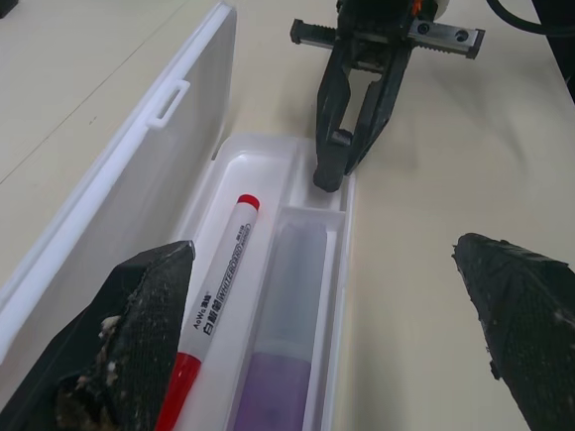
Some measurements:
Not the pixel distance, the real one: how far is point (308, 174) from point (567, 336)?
202 mm
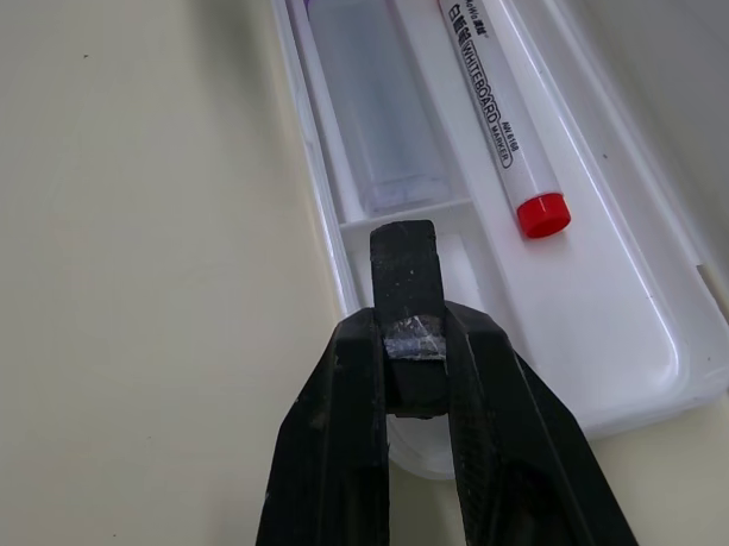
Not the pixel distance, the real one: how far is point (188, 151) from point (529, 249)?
114 mm
